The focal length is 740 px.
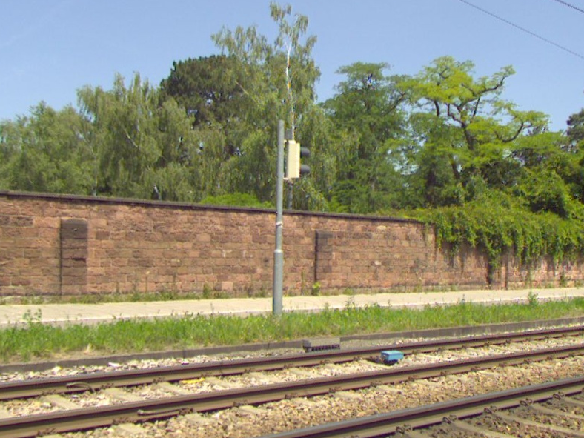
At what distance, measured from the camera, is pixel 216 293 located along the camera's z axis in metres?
16.9

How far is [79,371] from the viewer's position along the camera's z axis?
26.7 feet

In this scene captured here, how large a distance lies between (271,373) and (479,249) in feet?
53.3

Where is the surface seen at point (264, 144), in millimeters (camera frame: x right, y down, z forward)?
(-1401, -3607, 37194)

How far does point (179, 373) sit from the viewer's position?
8.36 meters

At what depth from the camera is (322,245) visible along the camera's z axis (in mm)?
19053

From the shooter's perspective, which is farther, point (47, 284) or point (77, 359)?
point (47, 284)

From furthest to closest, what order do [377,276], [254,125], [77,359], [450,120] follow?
[450,120] > [254,125] > [377,276] > [77,359]

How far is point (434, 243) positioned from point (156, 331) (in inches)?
552

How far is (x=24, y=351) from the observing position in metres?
8.18

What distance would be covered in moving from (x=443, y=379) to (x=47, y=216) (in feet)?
28.9

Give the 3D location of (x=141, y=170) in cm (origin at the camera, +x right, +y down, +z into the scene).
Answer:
(-1007, -314, 4929)

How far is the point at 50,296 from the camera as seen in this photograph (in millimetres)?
14286

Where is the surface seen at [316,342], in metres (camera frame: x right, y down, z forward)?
(0.35, 1.73, 10.68)

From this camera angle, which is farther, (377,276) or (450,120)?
(450,120)

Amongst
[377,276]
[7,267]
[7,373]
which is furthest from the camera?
[377,276]

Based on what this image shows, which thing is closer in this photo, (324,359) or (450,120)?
(324,359)

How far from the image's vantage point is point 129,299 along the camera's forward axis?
50.4 ft

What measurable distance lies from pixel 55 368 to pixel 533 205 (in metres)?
23.9

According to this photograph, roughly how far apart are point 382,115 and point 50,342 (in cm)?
6706

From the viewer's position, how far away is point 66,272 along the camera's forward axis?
47.2 ft

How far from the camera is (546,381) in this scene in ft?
28.9

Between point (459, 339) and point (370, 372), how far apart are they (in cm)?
404
